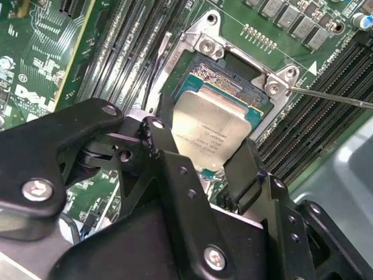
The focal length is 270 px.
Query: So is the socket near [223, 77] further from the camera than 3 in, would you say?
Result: Yes
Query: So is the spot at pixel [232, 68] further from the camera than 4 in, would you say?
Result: Yes
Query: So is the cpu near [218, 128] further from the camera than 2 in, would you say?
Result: Yes
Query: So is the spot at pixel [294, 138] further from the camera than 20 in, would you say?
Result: No
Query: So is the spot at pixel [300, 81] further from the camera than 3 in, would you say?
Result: Yes
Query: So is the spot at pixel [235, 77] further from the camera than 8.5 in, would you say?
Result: No
